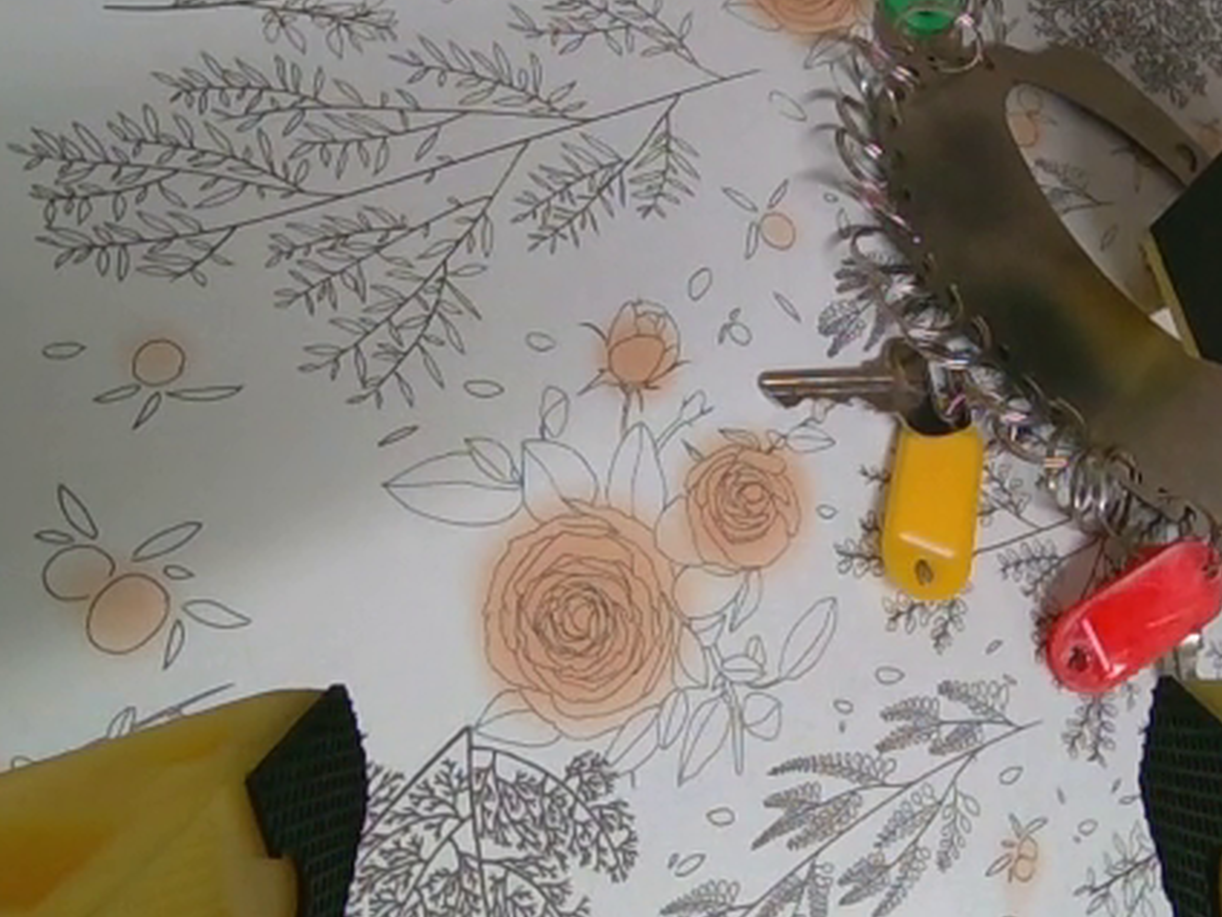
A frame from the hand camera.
The small red key has a width of 2.0cm.
The distance between the lens and the small red key is 26.4cm.
